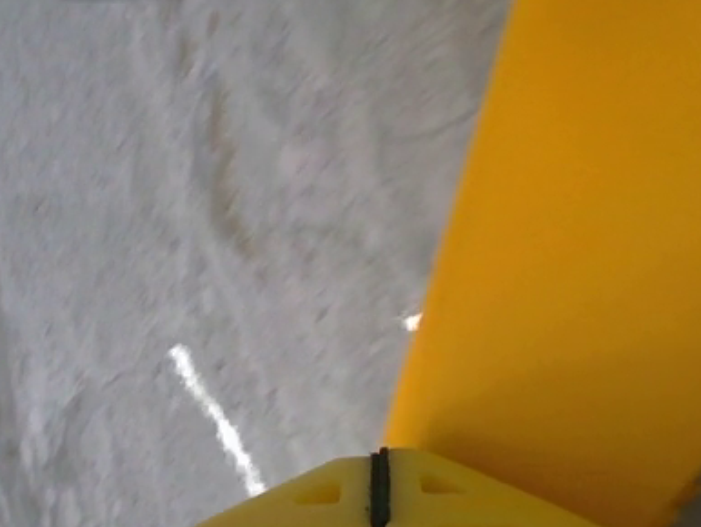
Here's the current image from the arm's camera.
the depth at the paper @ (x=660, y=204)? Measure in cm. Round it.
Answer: 8 cm.
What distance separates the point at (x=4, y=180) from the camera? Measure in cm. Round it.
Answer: 18 cm.
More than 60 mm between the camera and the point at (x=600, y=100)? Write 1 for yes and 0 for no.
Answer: 1
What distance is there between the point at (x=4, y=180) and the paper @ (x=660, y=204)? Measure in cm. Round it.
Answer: 16 cm.
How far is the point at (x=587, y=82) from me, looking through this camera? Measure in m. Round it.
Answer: 0.08 m.
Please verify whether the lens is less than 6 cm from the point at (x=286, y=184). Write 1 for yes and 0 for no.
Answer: 0
